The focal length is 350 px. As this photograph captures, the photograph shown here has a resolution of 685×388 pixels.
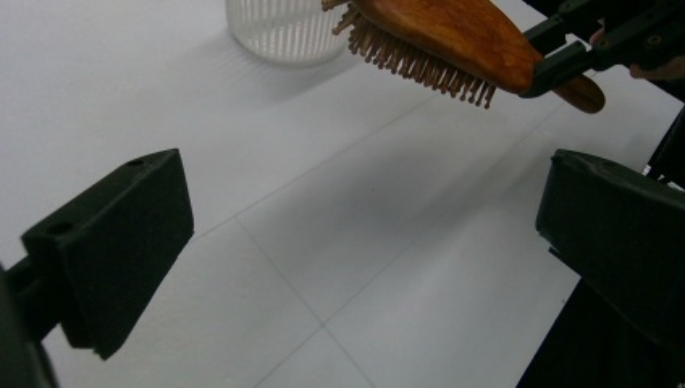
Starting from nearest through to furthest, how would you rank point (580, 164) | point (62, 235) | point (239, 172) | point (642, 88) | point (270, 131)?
1. point (62, 235)
2. point (580, 164)
3. point (239, 172)
4. point (270, 131)
5. point (642, 88)

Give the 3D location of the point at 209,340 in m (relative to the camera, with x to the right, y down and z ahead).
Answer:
(-0.073, 0.082, 0.193)

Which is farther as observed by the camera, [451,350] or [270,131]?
[270,131]

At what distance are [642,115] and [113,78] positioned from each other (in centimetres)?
58.6

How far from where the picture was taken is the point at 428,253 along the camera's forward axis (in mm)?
257

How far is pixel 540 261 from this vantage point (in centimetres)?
27.6

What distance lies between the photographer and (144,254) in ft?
0.235

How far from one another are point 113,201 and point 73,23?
1.107 feet

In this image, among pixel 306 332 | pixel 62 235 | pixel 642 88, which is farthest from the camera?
pixel 642 88

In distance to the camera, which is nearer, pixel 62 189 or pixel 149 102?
pixel 62 189

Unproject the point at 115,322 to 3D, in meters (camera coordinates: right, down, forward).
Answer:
(-0.041, 0.024, 0.063)

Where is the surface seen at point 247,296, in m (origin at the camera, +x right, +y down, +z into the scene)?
(-0.056, 0.063, 0.211)

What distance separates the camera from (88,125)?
0.819ft

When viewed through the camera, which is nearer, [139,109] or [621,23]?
[621,23]

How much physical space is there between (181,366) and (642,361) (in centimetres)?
30.8

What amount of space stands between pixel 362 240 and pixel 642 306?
190mm

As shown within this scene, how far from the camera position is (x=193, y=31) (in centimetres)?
32.9

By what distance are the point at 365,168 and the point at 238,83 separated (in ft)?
0.446

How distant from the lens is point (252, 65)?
1.057ft

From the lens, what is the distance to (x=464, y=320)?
23.5 cm

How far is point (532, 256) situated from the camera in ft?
0.910

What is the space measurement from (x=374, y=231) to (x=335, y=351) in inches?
3.41

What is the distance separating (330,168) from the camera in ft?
0.912
